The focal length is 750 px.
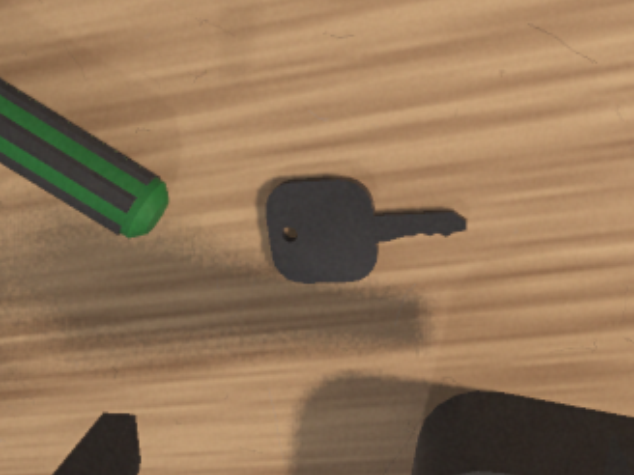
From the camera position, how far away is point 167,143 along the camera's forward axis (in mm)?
187

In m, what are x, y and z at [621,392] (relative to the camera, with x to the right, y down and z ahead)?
(0.077, 0.039, 0.186)

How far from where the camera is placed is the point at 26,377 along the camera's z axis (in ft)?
0.730

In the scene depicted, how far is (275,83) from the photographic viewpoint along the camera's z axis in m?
0.175

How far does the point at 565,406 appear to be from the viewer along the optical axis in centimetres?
18.9

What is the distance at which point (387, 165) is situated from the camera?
0.177m

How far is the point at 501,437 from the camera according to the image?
0.175 meters

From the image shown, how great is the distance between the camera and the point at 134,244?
7.83 inches

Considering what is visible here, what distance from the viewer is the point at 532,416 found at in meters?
0.184
